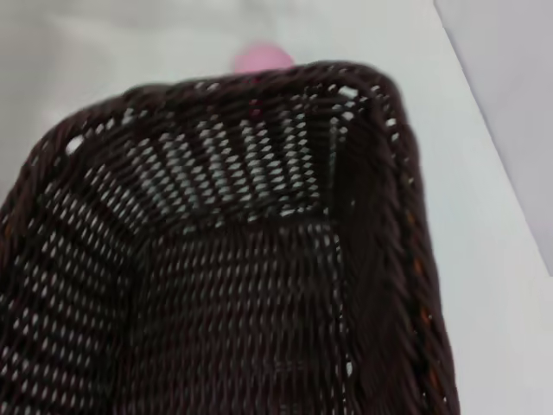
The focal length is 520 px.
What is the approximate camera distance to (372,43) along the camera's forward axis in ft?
1.973

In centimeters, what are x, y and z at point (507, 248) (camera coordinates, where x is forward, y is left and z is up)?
(47.3, -20.2, -3.6)

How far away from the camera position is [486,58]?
0.565 m

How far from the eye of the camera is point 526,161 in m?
0.504

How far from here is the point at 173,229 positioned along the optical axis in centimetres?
42.6

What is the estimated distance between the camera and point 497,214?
19.43 inches

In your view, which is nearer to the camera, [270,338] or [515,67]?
[270,338]

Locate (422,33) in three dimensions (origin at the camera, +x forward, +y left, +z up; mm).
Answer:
(640, -169, 213)

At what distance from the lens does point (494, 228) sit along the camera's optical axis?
48.4 cm

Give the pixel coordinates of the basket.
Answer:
[390,172]

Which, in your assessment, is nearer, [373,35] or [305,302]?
[305,302]

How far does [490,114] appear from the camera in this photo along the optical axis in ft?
1.842

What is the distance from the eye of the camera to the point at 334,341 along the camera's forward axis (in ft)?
1.233

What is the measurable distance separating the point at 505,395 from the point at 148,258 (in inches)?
11.42

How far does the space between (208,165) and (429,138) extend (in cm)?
25.4

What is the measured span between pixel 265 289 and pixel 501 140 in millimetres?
308

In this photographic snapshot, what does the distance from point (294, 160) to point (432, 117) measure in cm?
22.6
